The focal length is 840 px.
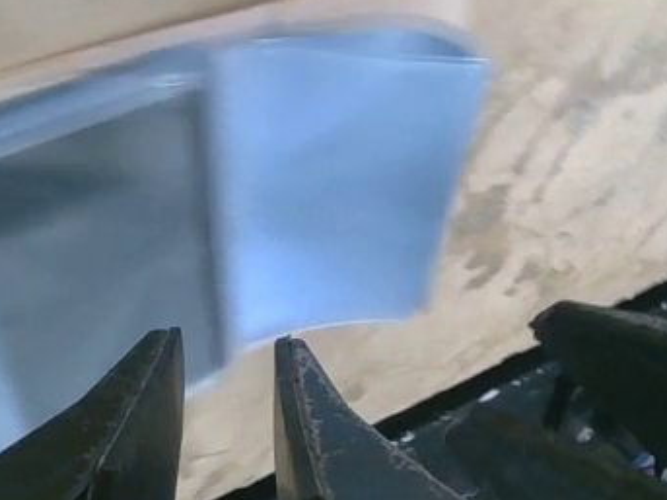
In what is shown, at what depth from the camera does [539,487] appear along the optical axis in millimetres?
163

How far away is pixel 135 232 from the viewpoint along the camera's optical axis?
0.182m

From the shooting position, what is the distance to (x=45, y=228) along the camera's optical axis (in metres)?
0.167

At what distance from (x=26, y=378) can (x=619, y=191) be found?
231mm

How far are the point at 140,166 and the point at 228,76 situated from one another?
2.6cm

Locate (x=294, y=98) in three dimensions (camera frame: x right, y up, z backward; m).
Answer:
(-0.009, 0.034, -0.185)

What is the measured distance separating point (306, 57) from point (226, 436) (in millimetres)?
135

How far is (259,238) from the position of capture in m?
0.206

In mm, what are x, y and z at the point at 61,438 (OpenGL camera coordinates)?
(-31, -21, -93)

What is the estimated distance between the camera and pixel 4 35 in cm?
14.7

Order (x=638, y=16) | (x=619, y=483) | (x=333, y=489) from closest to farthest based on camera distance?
(x=333, y=489) → (x=619, y=483) → (x=638, y=16)

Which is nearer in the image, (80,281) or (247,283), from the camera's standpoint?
(80,281)

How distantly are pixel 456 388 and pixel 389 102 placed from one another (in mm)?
178

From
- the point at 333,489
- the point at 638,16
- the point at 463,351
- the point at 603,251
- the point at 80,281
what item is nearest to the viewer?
the point at 333,489

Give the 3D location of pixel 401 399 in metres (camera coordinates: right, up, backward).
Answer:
(0.025, -0.056, -0.320)

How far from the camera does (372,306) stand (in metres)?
0.242

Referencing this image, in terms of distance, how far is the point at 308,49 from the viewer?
17.9 centimetres

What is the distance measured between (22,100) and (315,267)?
0.093 meters

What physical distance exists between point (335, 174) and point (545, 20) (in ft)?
0.271

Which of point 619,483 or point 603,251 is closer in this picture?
point 619,483

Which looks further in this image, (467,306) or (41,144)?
(467,306)

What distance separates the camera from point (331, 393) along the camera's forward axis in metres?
0.114

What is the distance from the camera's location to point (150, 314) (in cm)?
19.8
